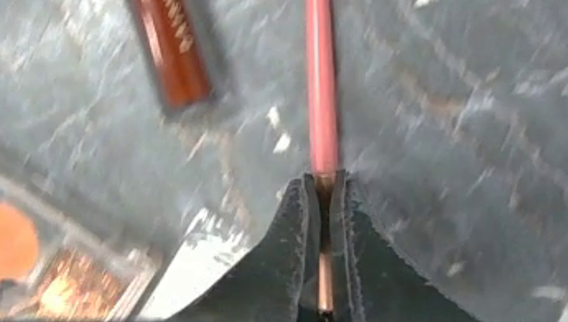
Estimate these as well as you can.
how far away is the spot at (213,209) from the camera in this shot
Roughly is fine. Answer in a sentence. The spot at (213,209) has a depth from the camera of 16 centimetres.
Please report the distance between the lens and the spot at (376,280). Roughly is fine. Answer in a sentence. Along the camera's viewing axis, the spot at (376,280) is 9 centimetres out.
Please tell me the depth of the spot at (249,151) as seen from the camera. Roughly is fine. Tell me briefly. The depth at the spot at (249,151) is 16 centimetres.
The spot at (366,7) from the spot at (540,303), distance? Roughly is fine. Answer in a sentence. The 3D distance between the spot at (366,7) and the spot at (540,303) comes to 7 centimetres.
The spot at (366,7) is how far from the camera? Roughly is fine. Answer in a sentence. From the viewpoint of this photo, the spot at (366,7) is 15 centimetres away.
Guess how far the spot at (298,28) is from the lens. Roughly is fine. Tell me briefly. The depth of the spot at (298,28) is 15 centimetres.
